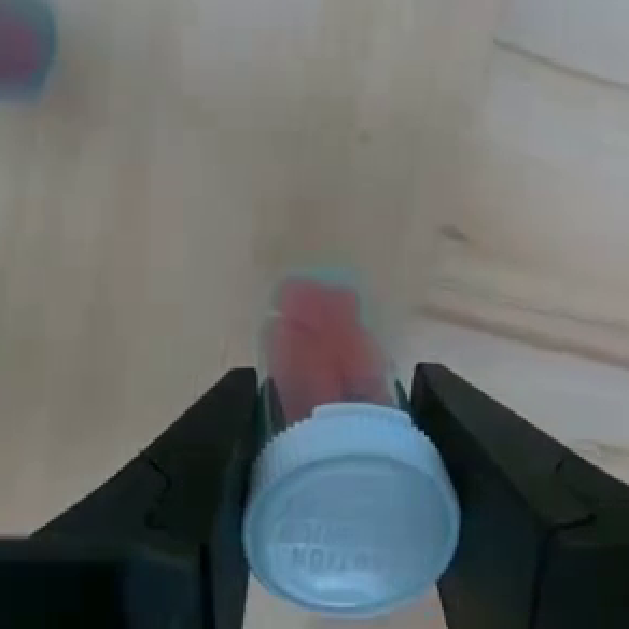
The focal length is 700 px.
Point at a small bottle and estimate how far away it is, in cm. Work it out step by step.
Location: (350, 520)
Edge pixels: (269, 437), (439, 455)
Span in pixels = √((439 - 269)² + (455 - 437)²) = 171 px
Physical span ≈ 2.0 cm
Distance from the camera = focal length × physical span / span in pixels = 700 × 2.0 / 171 = 8.2 cm
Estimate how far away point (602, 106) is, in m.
0.180
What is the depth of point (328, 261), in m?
0.143
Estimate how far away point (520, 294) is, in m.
0.194
